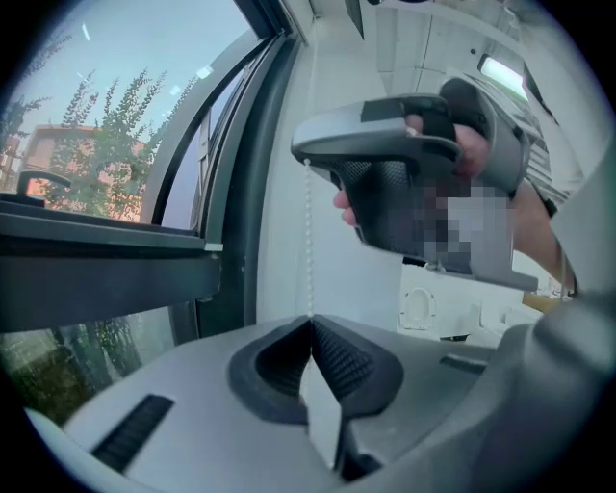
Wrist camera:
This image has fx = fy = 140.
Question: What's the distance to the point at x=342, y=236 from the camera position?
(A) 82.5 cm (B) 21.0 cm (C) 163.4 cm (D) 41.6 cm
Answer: (B)

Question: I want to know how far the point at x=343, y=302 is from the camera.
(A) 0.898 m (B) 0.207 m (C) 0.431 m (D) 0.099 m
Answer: (B)

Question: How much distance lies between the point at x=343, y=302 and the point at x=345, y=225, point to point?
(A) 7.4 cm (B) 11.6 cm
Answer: (B)

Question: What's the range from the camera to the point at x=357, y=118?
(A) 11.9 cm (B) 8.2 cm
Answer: (B)

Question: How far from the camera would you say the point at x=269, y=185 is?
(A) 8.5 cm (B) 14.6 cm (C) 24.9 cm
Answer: (C)

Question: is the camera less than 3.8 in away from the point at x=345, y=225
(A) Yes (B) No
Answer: (B)

